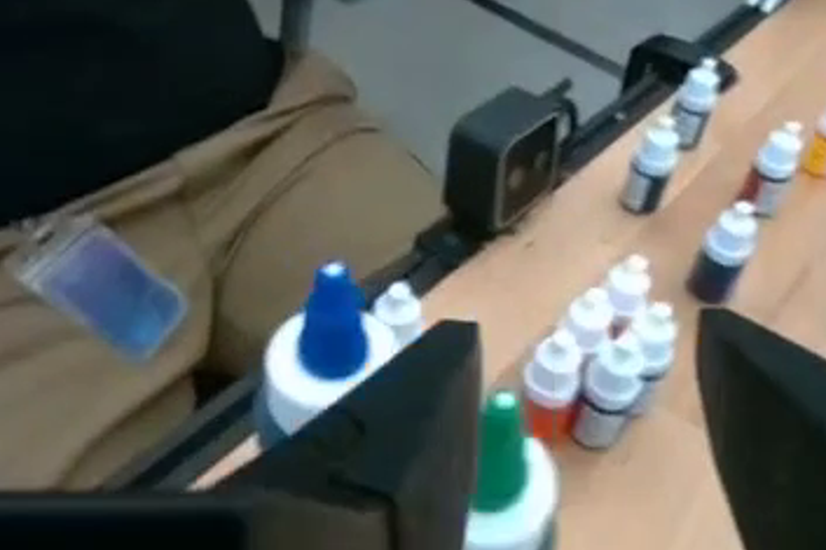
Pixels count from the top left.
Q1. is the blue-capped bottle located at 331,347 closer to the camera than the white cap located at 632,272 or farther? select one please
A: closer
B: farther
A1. A

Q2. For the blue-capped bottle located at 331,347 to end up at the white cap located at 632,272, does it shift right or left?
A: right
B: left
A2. A

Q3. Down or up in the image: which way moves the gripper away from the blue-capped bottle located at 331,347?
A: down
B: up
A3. B

